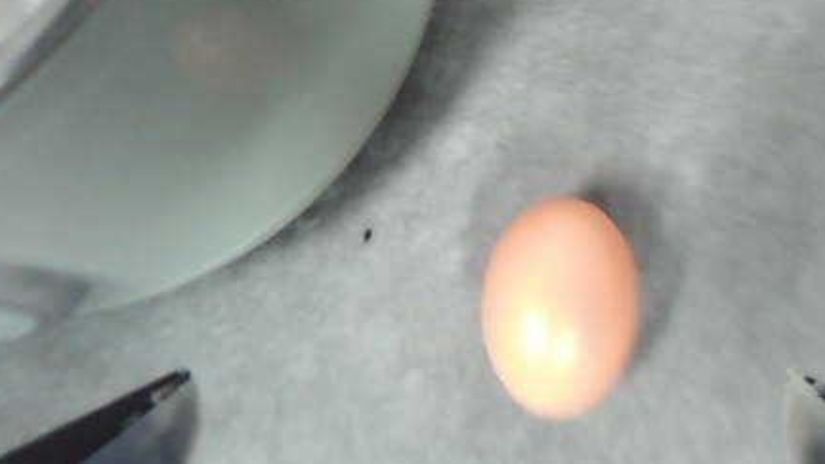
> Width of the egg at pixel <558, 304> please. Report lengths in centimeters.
about 4.3 cm
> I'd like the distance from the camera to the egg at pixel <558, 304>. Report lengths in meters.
about 0.223 m
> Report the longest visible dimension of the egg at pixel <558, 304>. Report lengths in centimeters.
about 6.0 cm
